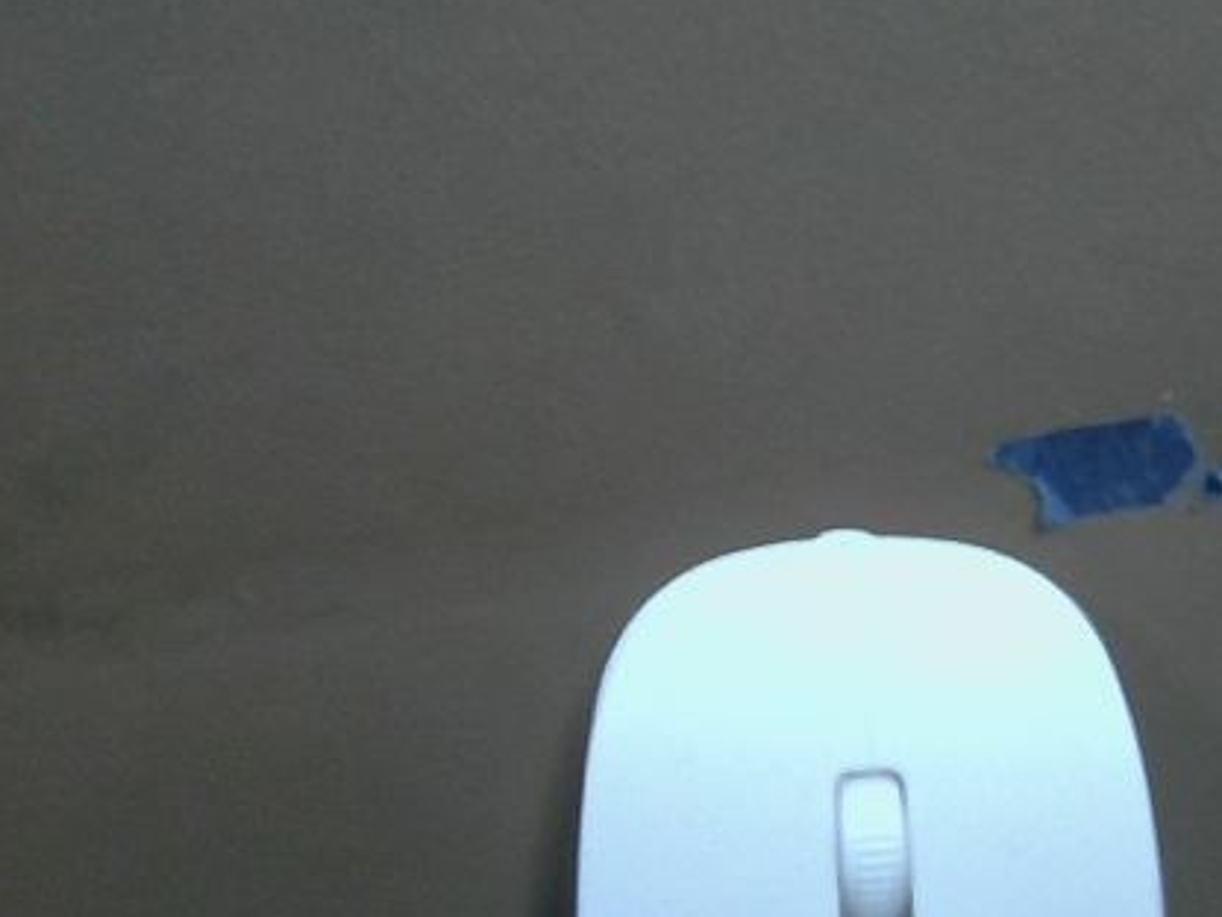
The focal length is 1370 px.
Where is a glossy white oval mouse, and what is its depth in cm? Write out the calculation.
Location: (865, 756)
Edge pixels: (588, 750), (1138, 750)
Size in pixels = 1138 - 588 = 550 px
Physical size ~ 5.4 cm
Distance = focal length * physical size / size in pixels = 1370 * 5.4 / 550 = 13.5 cm
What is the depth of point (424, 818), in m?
0.147
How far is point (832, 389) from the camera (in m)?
0.147
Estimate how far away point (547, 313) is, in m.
0.145
